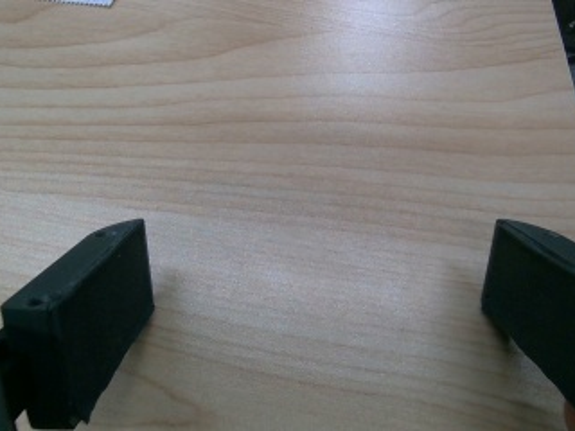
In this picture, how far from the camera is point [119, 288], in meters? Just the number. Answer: 0.073
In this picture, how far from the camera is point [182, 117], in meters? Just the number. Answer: 0.128
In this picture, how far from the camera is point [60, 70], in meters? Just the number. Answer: 0.139
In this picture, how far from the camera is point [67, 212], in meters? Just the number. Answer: 0.112
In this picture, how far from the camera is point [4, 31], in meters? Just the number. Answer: 0.148
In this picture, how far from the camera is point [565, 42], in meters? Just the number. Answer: 1.202
